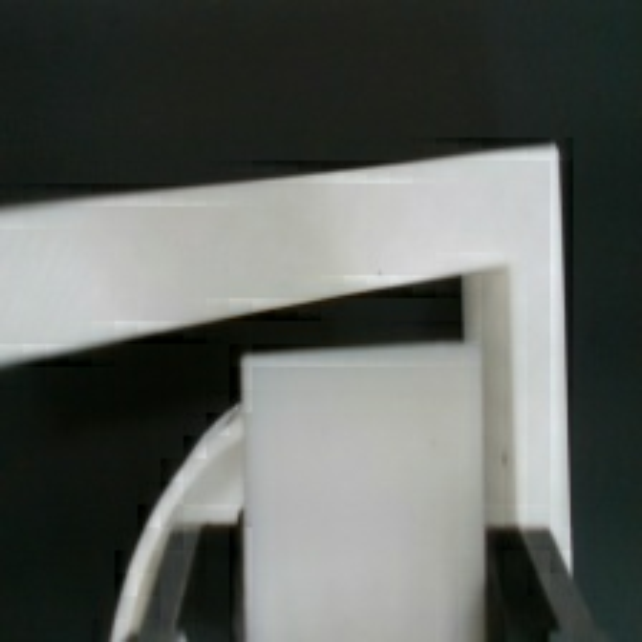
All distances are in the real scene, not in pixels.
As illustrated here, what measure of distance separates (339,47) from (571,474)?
5.48 inches

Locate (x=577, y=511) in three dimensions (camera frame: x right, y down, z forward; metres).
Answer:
(0.108, 0.047, 0.195)

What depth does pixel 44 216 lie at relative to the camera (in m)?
0.115

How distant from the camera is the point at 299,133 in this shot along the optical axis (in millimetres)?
160

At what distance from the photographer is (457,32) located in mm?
172

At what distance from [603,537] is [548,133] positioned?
102mm

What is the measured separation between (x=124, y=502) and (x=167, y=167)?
2.54 inches

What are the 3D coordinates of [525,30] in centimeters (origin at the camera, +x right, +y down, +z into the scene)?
(7.9, -6.3, 17.8)

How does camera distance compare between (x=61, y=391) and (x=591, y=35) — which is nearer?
(x=61, y=391)

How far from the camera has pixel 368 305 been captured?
0.168 meters

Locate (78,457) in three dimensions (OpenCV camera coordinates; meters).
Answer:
(-0.080, 0.026, 0.148)

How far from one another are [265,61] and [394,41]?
0.048 meters

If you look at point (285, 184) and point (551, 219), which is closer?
point (285, 184)

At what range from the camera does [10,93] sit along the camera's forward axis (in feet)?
0.455

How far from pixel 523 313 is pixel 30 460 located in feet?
0.533

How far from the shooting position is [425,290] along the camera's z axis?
0.173 m

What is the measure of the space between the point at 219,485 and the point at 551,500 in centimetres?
11.3

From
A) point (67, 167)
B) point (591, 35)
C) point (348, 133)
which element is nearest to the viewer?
point (67, 167)

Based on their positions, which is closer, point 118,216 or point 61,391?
point 118,216

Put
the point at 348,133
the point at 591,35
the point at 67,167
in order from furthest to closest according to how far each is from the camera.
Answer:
the point at 591,35 → the point at 348,133 → the point at 67,167

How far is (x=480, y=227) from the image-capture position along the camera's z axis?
146mm

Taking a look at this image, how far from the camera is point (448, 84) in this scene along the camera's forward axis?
0.172 meters

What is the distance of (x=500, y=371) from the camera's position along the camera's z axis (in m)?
0.156
